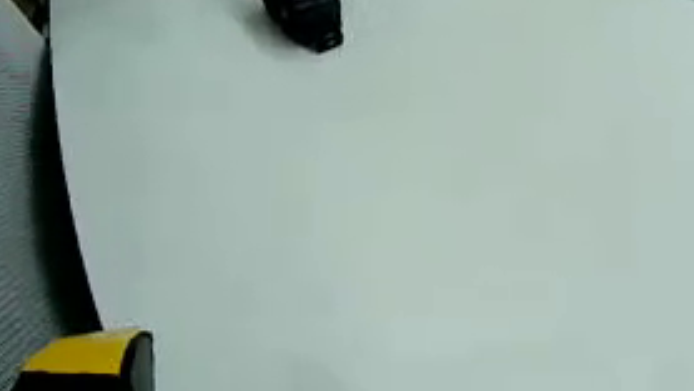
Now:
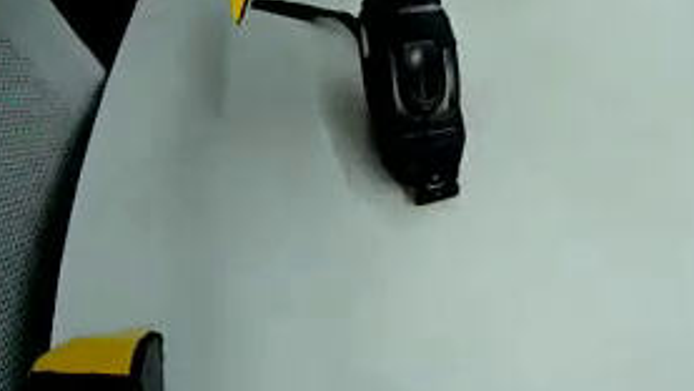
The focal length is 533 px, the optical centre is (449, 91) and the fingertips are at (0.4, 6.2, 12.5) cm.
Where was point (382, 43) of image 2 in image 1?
out of view
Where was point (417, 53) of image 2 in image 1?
out of view
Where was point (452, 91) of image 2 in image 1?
out of view
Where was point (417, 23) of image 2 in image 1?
out of view
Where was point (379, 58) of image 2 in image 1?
out of view
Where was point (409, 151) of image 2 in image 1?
[306, 16]
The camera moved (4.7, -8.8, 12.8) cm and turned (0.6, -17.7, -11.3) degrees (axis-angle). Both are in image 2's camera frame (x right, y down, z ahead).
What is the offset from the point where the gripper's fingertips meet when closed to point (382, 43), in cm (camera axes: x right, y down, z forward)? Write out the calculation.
Same point in image 1: out of view, so can't triangulate
Estimated depth ≈ 25.9 cm
Right of the camera = (x - centre x) * depth / focal length = (382 - 449) * 25.9 / 533 = -3.3 cm
Down from the camera = (y - centre y) * depth / focal length = (43 - 91) * 25.9 / 533 = -2.3 cm
From the fingertips = (right, down, depth) - fingertips = (-3.3, -2.3, 25.9) - (0.4, 6.2, 12.5) = (-3.7, -8.5, 13.4) cm
Between the fingers? no
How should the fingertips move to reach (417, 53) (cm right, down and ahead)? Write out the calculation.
Same point in image 1: out of view, so can't triangulate
Estimated depth ≈ 25.7 cm
Right of the camera = (x - centre x) * depth / focal length = (417 - 449) * 25.7 / 533 = -1.5 cm
Down from the camera = (y - centre y) * depth / focal length = (53 - 91) * 25.7 / 533 = -1.8 cm
From the fingertips = (right, down, depth) - fingertips = (-1.5, -1.8, 25.7) - (0.4, 6.2, 12.5) = (-1.9, -8.0, 13.2) cm
Between the fingers? no
